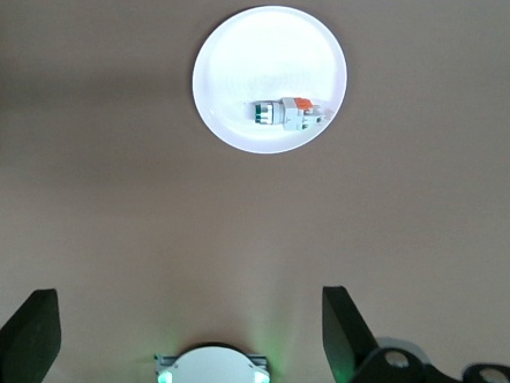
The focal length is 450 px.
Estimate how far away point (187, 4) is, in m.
0.515
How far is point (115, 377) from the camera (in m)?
0.771
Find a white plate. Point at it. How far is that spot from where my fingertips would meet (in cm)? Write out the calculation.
Where the fingertips would meet: pixel (191, 295), depth ≈ 16.4 cm
White plate: pixel (270, 53), depth ≈ 53.6 cm
Forward = object depth - fingertip depth = 53.6 - 16.4 = 37.2 cm
Right of the fingertips ≈ 7.1 cm
Down from the fingertips ≈ -15.5 cm
Total distance = sqrt(forward^2 + right^2 + down^2) = sqrt(37.2^2 + 7.1^2 + (-15.5)^2) = 40.9 cm
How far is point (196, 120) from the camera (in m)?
0.574
